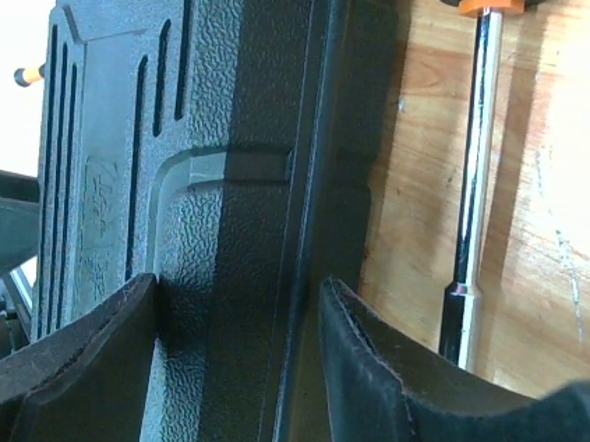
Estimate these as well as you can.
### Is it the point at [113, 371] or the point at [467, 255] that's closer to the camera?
point at [113, 371]

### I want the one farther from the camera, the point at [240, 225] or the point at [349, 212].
point at [349, 212]

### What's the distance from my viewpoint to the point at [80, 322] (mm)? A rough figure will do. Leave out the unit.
104

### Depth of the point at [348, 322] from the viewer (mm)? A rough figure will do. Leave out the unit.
110

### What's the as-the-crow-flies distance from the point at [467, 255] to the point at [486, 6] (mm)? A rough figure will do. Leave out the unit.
59

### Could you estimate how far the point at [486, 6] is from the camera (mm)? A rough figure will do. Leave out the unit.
125

